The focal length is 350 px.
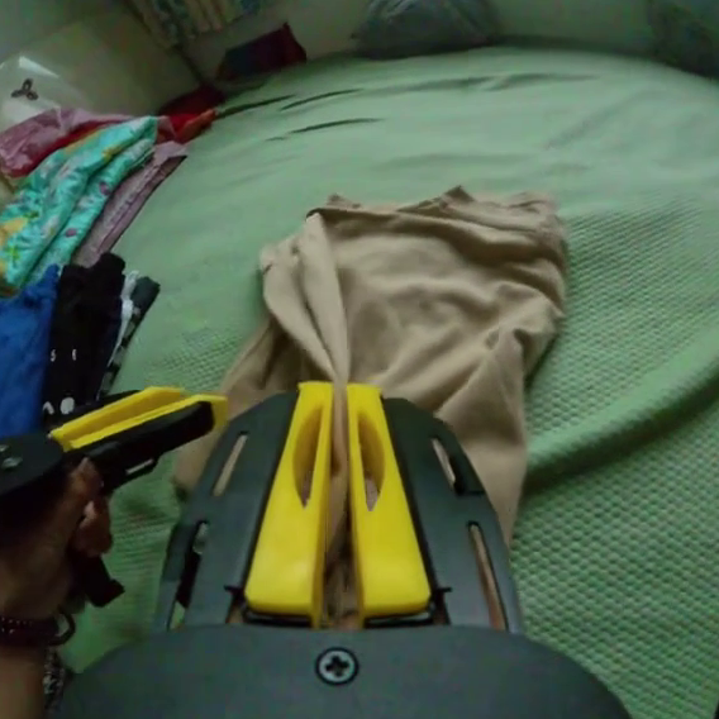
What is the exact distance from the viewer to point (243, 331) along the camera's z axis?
1.103 feet

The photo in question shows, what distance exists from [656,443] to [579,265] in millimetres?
167

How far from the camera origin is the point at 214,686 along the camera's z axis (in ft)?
0.117

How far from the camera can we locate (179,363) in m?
0.338

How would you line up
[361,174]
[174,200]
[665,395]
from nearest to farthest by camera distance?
[665,395] → [361,174] → [174,200]

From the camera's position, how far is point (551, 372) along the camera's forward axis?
23.9cm

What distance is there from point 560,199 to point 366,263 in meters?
0.230

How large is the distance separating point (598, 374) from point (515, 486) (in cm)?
11.4

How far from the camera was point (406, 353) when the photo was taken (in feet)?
0.810

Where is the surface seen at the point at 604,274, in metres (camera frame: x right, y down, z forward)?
(0.218, -0.081, 0.270)

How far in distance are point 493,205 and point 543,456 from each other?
231 mm

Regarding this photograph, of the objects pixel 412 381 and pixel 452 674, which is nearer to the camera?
pixel 452 674

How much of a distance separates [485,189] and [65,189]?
2.438 feet

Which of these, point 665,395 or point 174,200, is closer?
point 665,395

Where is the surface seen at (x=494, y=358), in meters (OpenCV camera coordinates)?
(0.086, -0.002, 0.218)

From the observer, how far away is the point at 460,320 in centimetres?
26.2

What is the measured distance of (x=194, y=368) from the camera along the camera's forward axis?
329mm

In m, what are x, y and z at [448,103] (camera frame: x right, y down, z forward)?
(0.164, -0.474, 0.553)

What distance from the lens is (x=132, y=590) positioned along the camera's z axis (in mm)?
234

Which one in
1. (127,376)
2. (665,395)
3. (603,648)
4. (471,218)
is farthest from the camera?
(127,376)

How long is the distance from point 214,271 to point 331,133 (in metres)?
0.360

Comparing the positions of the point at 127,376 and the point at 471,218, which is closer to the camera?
the point at 471,218

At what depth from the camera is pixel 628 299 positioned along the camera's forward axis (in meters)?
0.255
